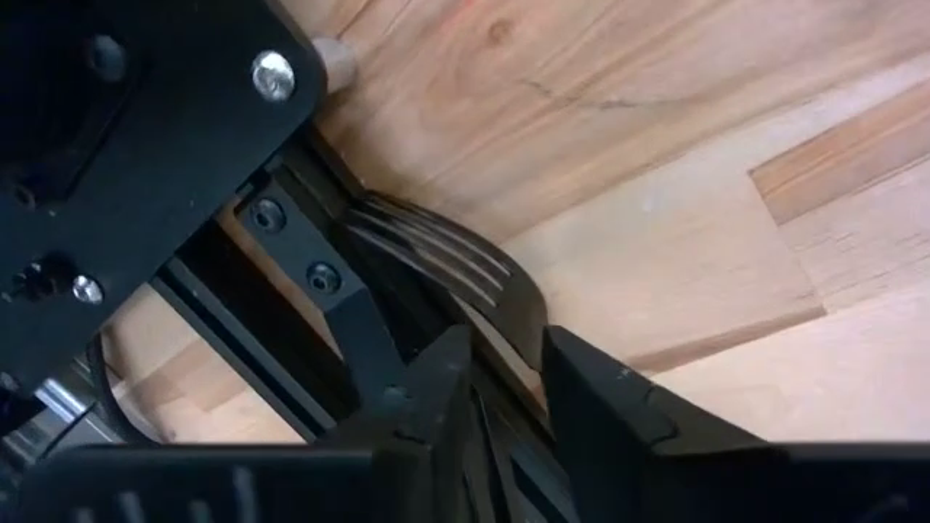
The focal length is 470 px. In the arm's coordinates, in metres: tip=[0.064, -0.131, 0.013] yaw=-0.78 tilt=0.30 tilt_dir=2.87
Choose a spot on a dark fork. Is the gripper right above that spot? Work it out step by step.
Dark fork: at (442, 269)
Where the gripper would land: (523, 308)
Offset right in the picture ≈ -0.020 m
Offset up in the picture ≈ 0.011 m
Picture right, in the arm's axes = (cos(yaw), sin(yaw)) = (cos(-0.78), sin(-0.78)) = (0.711, -0.703)
Picture up, in the arm's axes = (-sin(yaw), cos(yaw)) = (0.703, 0.711)
Move = offset right × picture right + offset up × picture up = -0.020 × (0.711, -0.703) + 0.011 × (0.703, 0.711) = (-0.006, 0.022) m
Goal = tip + move = (0.064, -0.131) + (-0.006, 0.022) = (0.058, -0.109) m
Distance to move = √((-0.006)² + 0.022²) = 0.023 m
Lined up (within 0.02 m)? 0.023 ≥ 0.02, so no
